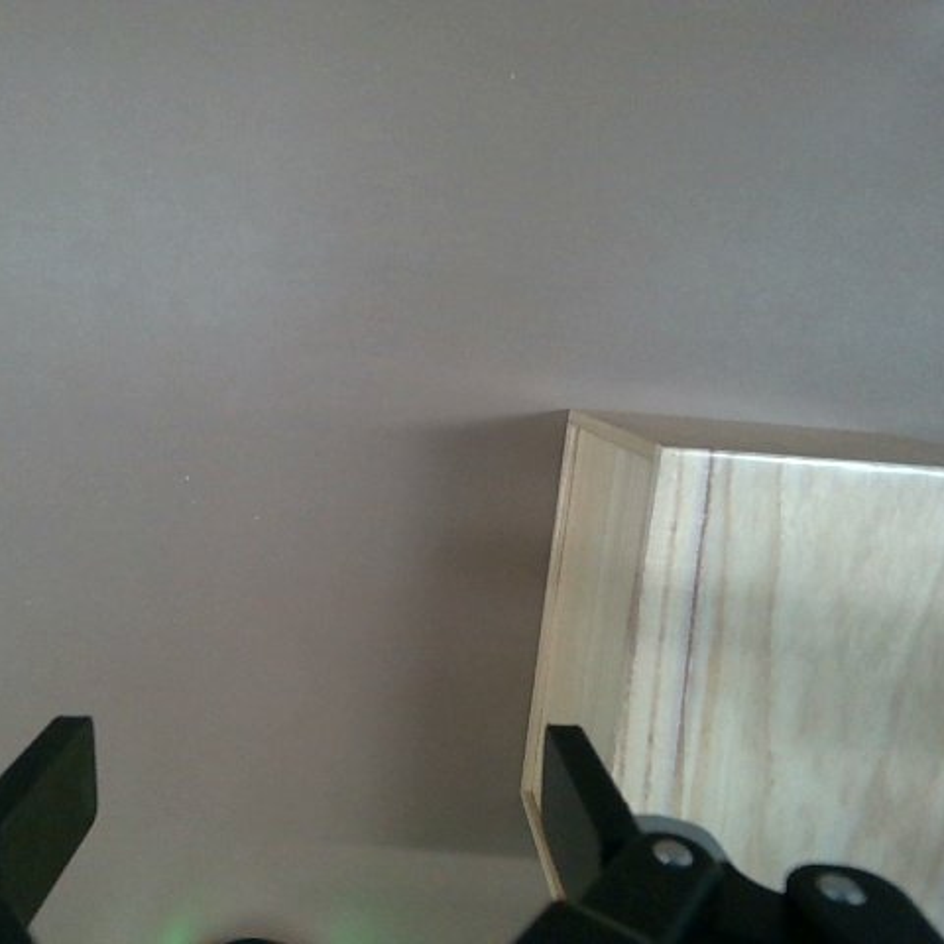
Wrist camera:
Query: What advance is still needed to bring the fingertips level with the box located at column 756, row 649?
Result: Approx. 10.4 inches.
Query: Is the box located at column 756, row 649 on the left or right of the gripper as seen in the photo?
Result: Right.
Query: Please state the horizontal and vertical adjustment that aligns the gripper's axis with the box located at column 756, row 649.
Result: 9.1 inches to the right, 2.3 inches down.
